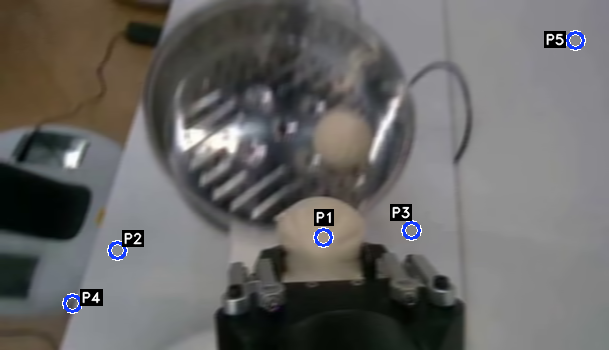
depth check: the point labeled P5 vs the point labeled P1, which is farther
The point labeled P5
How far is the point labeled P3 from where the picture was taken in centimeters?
About 56.2 cm
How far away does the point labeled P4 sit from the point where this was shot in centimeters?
About 90.4 cm
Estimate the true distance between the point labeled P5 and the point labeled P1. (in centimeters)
About 93.3 cm
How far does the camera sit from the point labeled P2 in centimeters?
About 46.4 cm
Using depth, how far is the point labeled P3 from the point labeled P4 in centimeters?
About 97.4 cm
